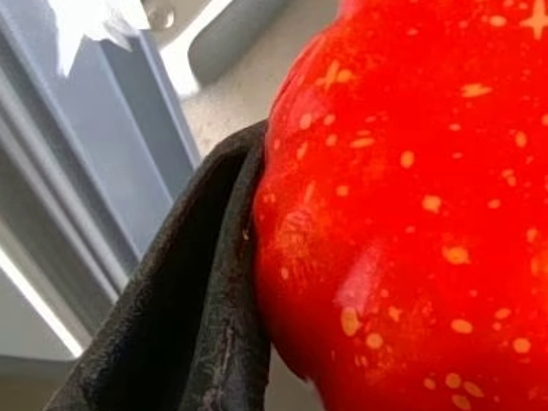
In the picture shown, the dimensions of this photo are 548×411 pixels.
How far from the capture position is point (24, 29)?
0.322 meters

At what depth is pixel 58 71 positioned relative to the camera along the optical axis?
13.56 inches

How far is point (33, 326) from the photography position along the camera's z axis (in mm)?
458

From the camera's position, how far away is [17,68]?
1.080 feet

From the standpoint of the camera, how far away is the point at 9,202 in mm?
383

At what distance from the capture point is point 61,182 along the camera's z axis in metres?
0.369
